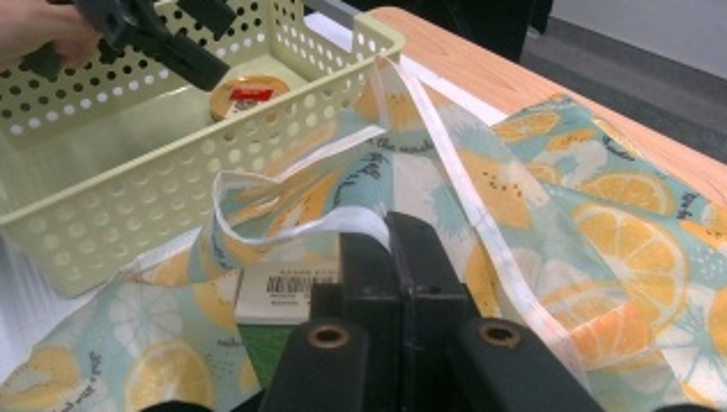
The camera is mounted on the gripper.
Of point (311, 344) and point (224, 49), nearest the camera position is point (311, 344).
Seen from the camera, point (360, 293) lies at a depth of 81 mm.
From the camera's viewpoint, the closer of point (415, 344) and point (104, 392) is point (415, 344).
